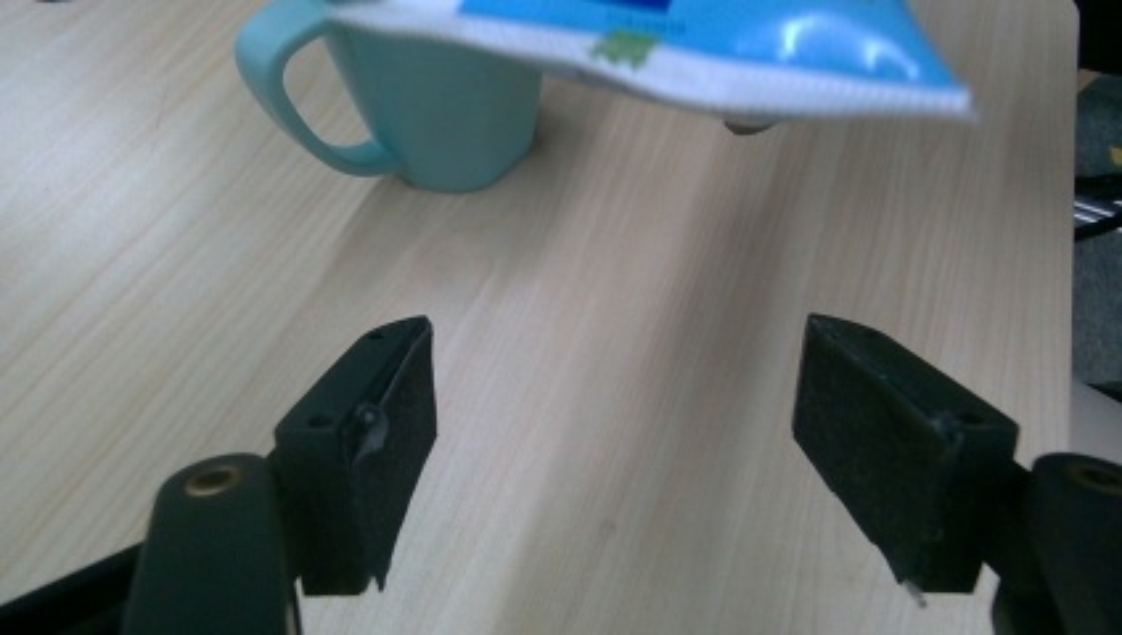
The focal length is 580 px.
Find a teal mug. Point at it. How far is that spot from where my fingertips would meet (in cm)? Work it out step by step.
Where the fingertips would meet: at (610, 355), depth ≈ 11.4 cm
Teal mug: at (445, 99), depth ≈ 19.8 cm
Forward = object depth - fingertip depth = 19.8 - 11.4 = 8.4 cm
Right of the fingertips ≈ -4.9 cm
Down from the fingertips ≈ -8.3 cm
Straight-line distance = sqrt(forward^2 + right^2 + down^2) = sqrt(8.4^2 + (-4.9)^2 + (-8.3)^2) = 12.8 cm
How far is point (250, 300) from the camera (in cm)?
22.5
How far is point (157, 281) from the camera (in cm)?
22.7
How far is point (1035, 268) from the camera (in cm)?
24.8
